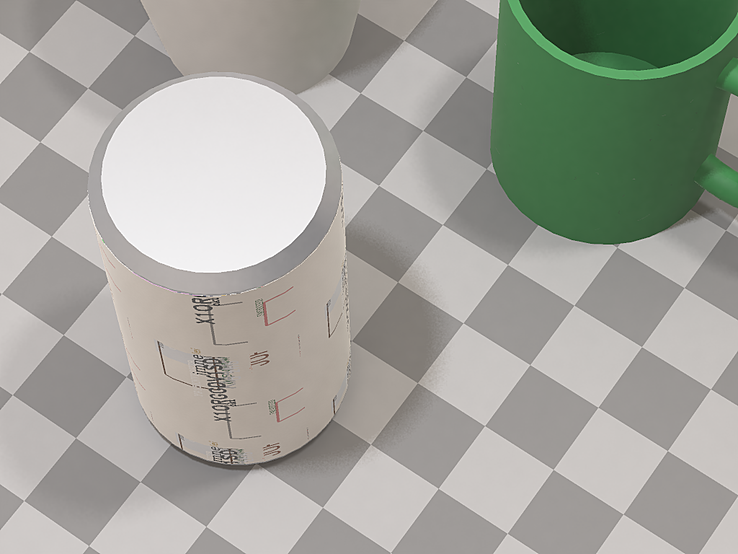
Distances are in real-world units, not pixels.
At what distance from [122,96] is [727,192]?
7.80 inches

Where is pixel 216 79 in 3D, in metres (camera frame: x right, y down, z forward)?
(-0.040, -0.052, 0.598)

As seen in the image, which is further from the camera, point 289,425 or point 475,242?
point 475,242

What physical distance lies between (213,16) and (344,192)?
3.11 inches

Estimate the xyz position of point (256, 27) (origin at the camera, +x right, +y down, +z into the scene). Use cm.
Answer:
(-3.4, -7.5, 68.0)

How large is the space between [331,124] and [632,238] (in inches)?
4.10

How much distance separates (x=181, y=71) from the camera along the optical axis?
73.9cm

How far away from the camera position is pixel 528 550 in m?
0.667

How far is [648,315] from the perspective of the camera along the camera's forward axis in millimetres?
701

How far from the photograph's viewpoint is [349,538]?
0.669 m

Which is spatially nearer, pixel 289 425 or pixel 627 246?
pixel 289 425

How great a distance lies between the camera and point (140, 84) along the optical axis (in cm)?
74.1

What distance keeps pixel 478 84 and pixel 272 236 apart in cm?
18.1

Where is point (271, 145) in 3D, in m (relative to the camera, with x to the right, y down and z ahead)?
(-0.025, -0.034, 0.589)

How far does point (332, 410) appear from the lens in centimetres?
67.7

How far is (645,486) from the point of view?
675mm

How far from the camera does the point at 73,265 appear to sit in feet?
2.333

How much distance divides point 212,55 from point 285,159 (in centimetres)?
12.6

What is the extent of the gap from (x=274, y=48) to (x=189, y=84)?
0.103 metres

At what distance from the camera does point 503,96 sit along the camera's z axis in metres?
0.679
